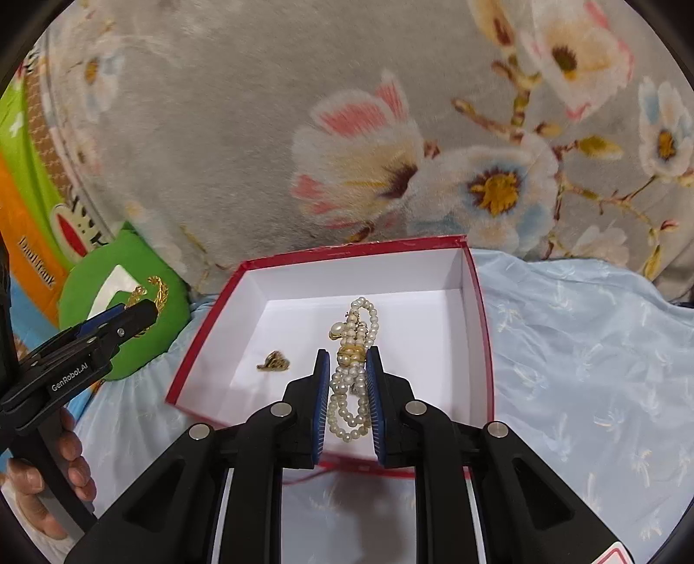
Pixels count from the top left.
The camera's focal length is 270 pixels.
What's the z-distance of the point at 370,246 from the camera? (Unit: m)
approximately 0.334 m
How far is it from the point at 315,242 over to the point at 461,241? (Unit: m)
approximately 0.218 m
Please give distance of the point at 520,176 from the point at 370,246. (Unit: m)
approximately 0.212 m
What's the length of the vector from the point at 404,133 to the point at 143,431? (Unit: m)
approximately 0.564 m
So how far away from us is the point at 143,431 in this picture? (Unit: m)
approximately 0.298 m
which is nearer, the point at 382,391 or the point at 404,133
the point at 382,391
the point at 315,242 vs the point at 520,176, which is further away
the point at 315,242
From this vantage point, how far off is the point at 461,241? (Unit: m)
approximately 0.290 m
